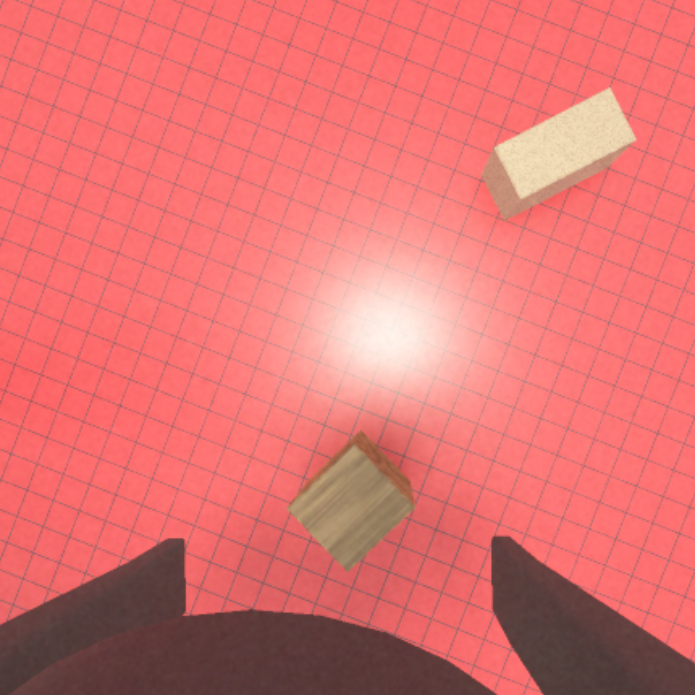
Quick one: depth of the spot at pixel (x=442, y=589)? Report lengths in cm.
28.7cm
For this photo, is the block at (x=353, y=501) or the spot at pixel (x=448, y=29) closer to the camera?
the block at (x=353, y=501)
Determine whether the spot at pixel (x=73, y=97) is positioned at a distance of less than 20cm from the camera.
no
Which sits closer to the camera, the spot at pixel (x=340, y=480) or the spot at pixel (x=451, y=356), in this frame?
the spot at pixel (x=340, y=480)
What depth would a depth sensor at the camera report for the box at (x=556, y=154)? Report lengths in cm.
25.8cm
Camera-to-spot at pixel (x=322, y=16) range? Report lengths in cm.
30.8cm
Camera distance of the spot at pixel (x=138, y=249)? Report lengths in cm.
30.9cm
